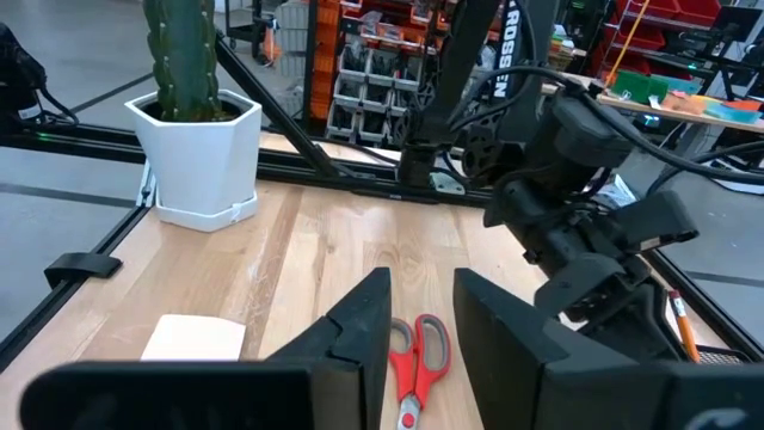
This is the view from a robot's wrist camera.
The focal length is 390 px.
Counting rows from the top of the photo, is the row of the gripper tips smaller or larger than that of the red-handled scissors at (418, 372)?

The row number is smaller for the gripper tips.

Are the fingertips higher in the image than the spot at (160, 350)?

Yes.

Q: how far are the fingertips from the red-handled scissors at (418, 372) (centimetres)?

About 26.7 centimetres straight-line.

